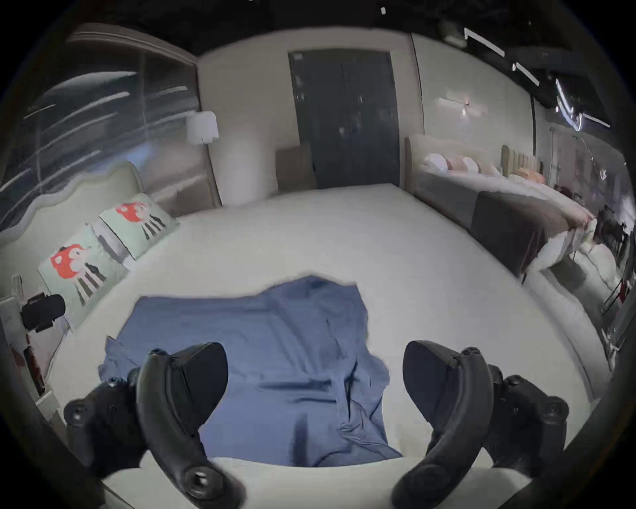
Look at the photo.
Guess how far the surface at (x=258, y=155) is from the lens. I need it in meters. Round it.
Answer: 2.3 m.
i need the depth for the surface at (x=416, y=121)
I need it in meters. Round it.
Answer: 2.1 m.
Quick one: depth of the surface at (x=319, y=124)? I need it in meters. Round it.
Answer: 2.2 m.
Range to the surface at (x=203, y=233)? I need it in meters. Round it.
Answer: 0.8 m.
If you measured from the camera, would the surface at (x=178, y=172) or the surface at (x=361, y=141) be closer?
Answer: The surface at (x=178, y=172).
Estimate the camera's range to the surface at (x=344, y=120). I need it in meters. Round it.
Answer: 2.1 m.
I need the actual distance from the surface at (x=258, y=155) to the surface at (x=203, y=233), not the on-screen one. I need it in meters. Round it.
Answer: 2.0 m.
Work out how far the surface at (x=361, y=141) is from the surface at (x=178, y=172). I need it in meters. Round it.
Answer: 2.4 m.
